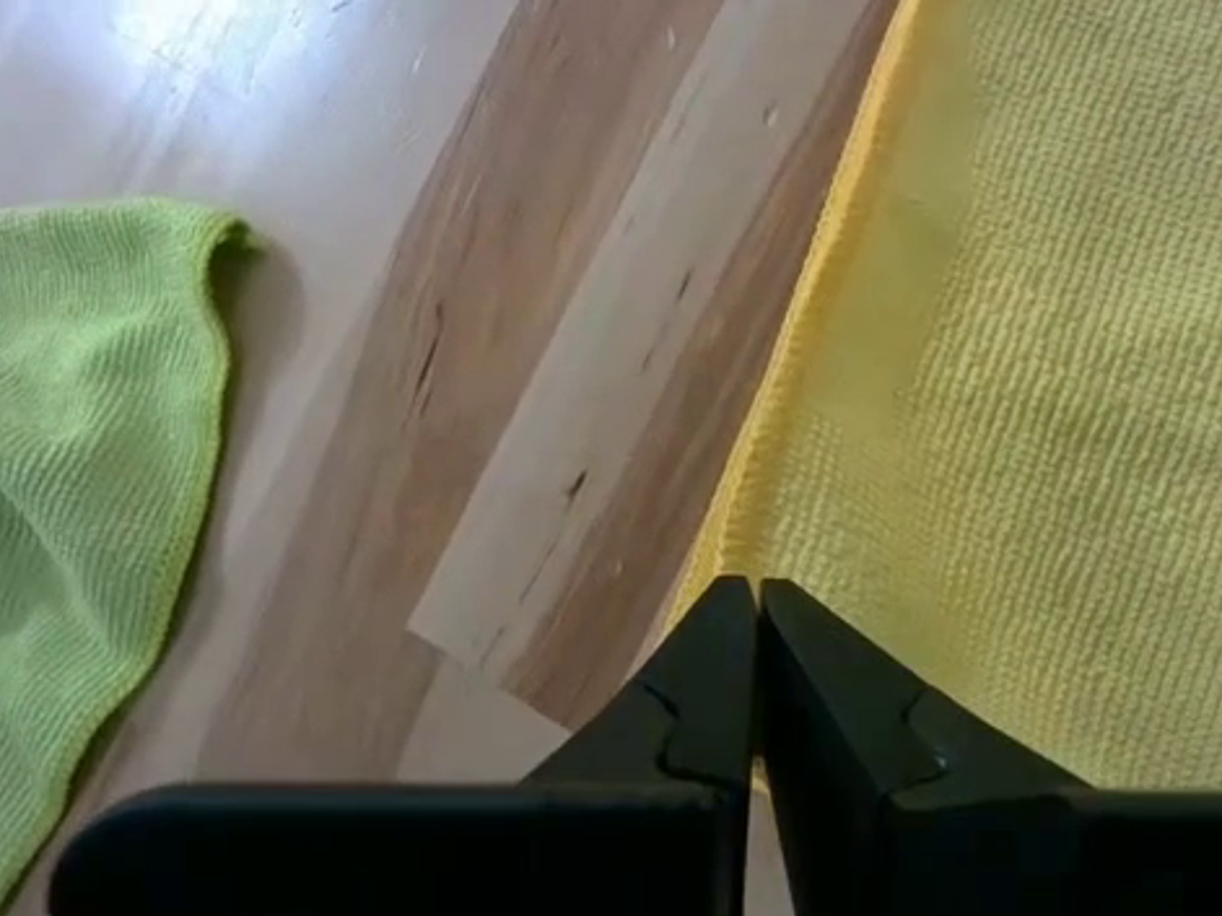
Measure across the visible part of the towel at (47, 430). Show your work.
True size ≈ 13.9 cm
Edges: (47, 211), (47, 831)
Size in pixels = 831 - 211 = 620 px
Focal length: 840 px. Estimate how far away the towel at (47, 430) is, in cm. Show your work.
Distance = focal length * true size / size in pixels = 840 * 13.9 / 620 = 18.8 cm
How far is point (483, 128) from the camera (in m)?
0.179
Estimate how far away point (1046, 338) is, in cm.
13.5
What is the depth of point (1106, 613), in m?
0.128
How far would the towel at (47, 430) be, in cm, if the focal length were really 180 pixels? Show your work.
Distance = focal length * true size / size in pixels = 180 * 13.9 / 620 = 4.0 cm
